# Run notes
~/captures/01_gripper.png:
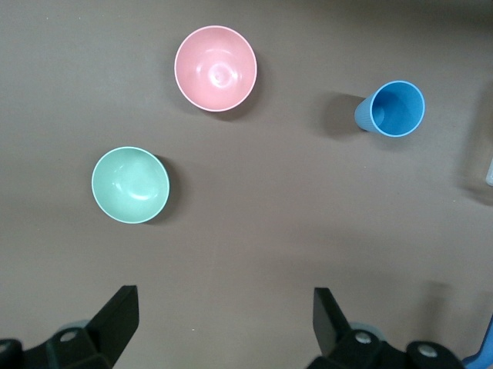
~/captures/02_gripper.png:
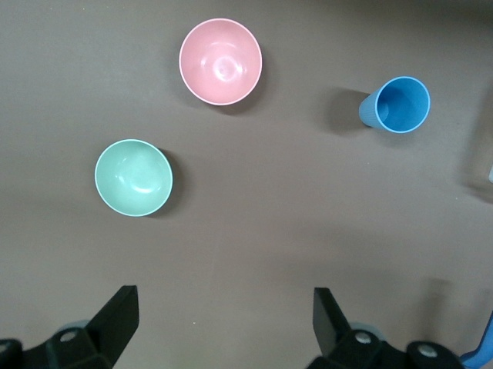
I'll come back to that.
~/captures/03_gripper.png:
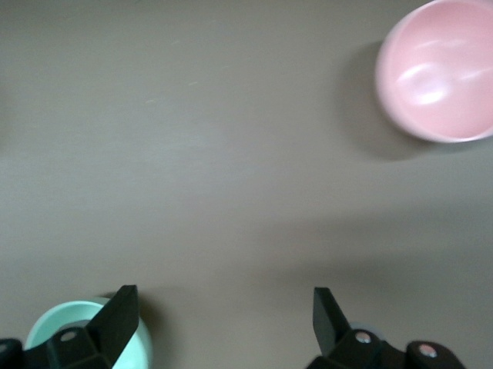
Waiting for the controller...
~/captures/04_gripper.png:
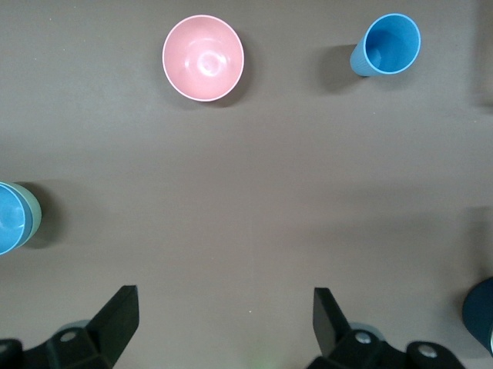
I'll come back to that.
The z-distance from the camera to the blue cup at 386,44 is 50 cm.
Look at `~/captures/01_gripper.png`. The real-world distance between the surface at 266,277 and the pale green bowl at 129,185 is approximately 32 cm.
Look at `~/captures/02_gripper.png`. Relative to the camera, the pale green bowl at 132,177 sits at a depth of 56 cm.
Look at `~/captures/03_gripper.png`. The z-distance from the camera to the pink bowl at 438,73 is 32 cm.
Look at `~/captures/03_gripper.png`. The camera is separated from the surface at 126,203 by 36 cm.
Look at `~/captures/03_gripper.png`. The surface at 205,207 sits 36 cm from the camera.
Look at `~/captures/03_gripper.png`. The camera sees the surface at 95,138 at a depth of 37 cm.
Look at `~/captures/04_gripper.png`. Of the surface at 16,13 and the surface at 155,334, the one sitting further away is the surface at 155,334.
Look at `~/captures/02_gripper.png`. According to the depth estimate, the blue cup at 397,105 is 51 cm from the camera.
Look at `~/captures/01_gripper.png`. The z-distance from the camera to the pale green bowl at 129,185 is 56 cm.
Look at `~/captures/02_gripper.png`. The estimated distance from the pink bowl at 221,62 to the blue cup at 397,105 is 31 cm.
